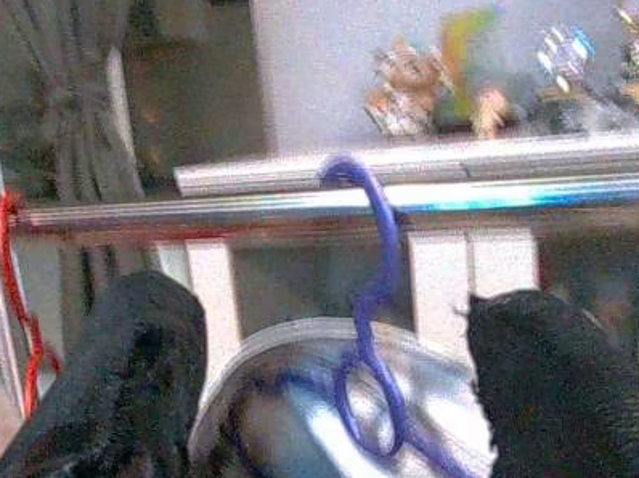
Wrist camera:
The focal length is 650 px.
Q: Compute the depth of the surface at <97, 382> in camera coordinates. (Unit: inches)
A: 2.6
Q: More than 1 inch between the camera and the surface at <121, 342>? (Y/N)
A: Y
Q: Quick one: the surface at <529, 313> nearer the lens than the surface at <384, 121>? (Y/N)
A: Y
Q: how far away is the surface at <126, 438> from the camera in this shot
(Unit: inches)
A: 2.5
Q: How far is the surface at <575, 416> from where the picture was taken? (Unit: inches)
A: 2.8
